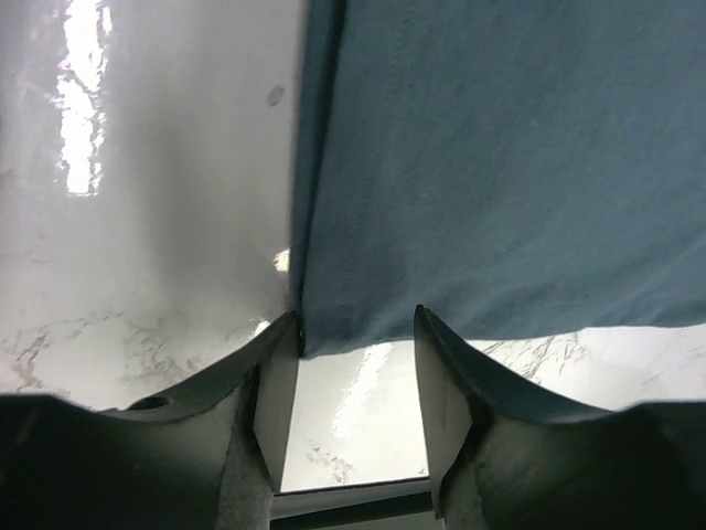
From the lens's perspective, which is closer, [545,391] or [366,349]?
[545,391]

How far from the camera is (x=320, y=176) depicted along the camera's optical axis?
0.12 meters

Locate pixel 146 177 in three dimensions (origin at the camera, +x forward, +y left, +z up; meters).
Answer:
(0.110, 0.055, 0.023)

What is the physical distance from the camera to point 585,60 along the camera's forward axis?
0.13 metres

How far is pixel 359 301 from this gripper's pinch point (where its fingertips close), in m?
0.007

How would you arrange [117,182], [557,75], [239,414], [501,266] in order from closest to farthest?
[239,414]
[117,182]
[557,75]
[501,266]

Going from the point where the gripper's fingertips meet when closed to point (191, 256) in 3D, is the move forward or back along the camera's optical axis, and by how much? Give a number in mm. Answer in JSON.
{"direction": "back", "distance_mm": 23}

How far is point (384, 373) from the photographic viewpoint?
0.18 meters

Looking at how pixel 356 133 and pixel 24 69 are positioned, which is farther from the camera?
pixel 356 133

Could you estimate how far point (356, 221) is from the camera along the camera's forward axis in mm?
136

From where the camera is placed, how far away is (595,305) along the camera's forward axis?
198 millimetres

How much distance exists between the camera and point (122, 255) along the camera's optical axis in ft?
0.39

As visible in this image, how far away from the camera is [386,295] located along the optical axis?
0.510ft

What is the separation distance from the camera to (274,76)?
0.11 m

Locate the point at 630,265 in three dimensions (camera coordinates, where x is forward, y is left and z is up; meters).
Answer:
(0.189, -0.119, 0.001)

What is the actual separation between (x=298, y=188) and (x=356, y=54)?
3.9 centimetres

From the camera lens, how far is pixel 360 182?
0.13 meters

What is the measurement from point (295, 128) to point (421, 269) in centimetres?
6.8

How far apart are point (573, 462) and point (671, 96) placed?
158 millimetres

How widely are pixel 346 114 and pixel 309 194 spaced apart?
2.5 centimetres

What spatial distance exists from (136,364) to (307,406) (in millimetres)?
69

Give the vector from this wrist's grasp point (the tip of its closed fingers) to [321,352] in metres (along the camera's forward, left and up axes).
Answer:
(0.013, 0.012, -0.014)

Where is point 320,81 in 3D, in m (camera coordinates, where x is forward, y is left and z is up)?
(0.111, 0.010, 0.048)

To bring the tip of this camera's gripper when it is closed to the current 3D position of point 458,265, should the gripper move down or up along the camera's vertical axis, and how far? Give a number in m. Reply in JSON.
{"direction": "up", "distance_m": 0.019}

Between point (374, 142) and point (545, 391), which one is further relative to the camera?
point (374, 142)

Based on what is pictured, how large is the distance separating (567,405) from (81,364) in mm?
138

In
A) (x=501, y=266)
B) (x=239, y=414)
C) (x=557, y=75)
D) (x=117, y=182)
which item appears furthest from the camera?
(x=501, y=266)
